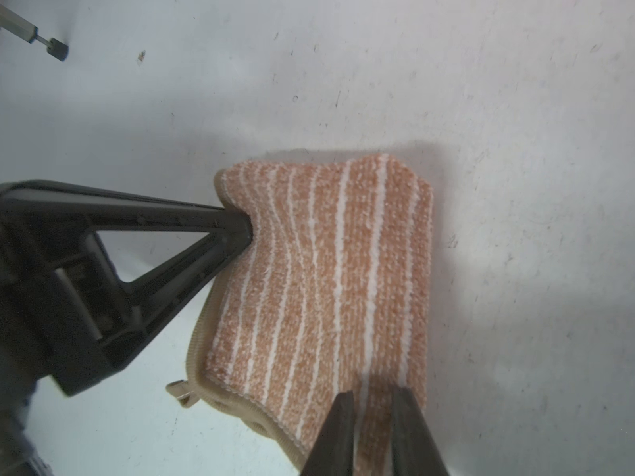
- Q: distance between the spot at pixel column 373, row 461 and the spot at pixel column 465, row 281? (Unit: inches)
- 2.8 inches
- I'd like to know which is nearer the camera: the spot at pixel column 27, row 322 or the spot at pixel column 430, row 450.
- the spot at pixel column 430, row 450
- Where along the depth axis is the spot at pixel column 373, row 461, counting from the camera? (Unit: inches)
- 3.4 inches
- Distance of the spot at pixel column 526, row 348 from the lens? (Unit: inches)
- 3.7 inches
